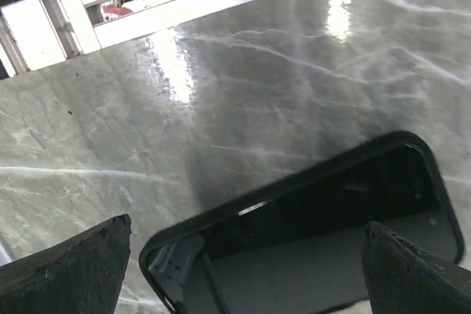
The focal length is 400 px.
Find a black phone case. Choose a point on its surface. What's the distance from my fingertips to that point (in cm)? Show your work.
Where the fingertips would meet: at (244, 227), depth ≈ 14.9 cm
Black phone case: at (304, 234), depth ≈ 19.5 cm
Forward = object depth - fingertip depth = 19.5 - 14.9 = 4.6 cm
Right of the fingertips ≈ 2.7 cm
Down from the fingertips ≈ 0.9 cm
Straight-line distance = √(forward² + right² + down²) = √(4.6² + 2.7² + 0.9²) = 5.4 cm
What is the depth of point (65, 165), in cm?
19.5
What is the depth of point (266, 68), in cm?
16.9
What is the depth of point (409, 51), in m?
0.162
